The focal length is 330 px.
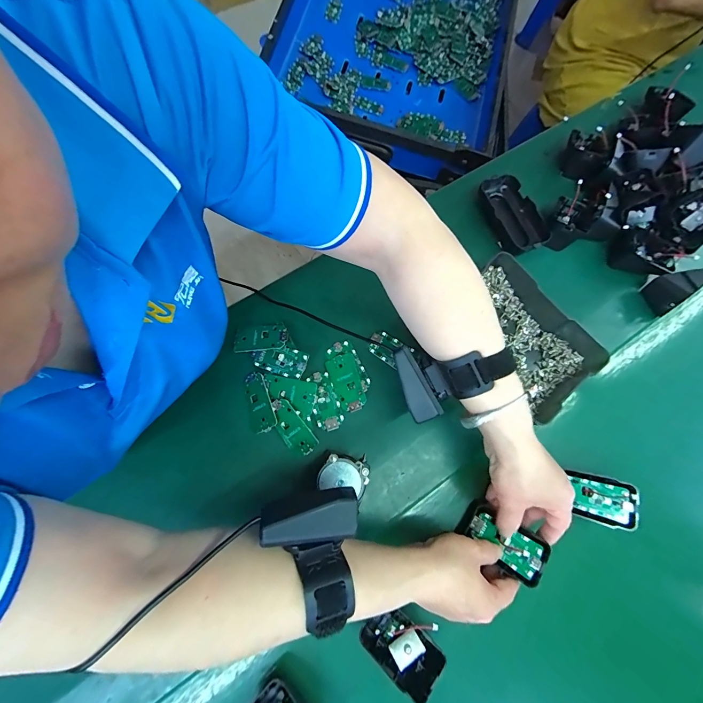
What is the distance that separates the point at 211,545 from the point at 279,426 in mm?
132

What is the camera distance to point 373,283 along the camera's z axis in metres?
0.371

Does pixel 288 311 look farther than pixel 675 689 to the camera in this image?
No

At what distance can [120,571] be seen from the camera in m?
0.199

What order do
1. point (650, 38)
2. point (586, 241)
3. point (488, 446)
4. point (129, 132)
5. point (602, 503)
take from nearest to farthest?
point (129, 132)
point (488, 446)
point (602, 503)
point (586, 241)
point (650, 38)

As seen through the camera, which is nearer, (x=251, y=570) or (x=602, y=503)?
(x=251, y=570)

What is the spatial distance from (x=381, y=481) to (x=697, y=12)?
0.964 metres

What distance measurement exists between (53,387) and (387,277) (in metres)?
0.235

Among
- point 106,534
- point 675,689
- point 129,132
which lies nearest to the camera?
point 129,132

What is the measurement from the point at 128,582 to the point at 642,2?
4.011 feet

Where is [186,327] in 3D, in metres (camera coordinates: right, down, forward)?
(-0.139, -0.020, 0.278)

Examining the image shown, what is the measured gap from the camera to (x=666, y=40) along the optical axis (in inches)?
26.78

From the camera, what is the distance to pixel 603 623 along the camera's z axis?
0.594 metres

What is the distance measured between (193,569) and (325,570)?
0.086 metres

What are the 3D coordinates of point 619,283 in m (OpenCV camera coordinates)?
(0.343, -0.086, 0.423)

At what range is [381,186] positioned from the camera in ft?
0.822

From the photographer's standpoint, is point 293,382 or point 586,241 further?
point 586,241

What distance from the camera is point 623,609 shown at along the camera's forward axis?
1.948ft

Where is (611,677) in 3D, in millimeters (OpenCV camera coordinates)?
(428, 535, 543)

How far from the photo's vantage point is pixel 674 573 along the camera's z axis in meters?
0.587

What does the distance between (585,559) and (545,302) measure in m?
0.610

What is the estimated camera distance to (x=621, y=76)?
28.99 inches

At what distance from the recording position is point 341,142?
230mm
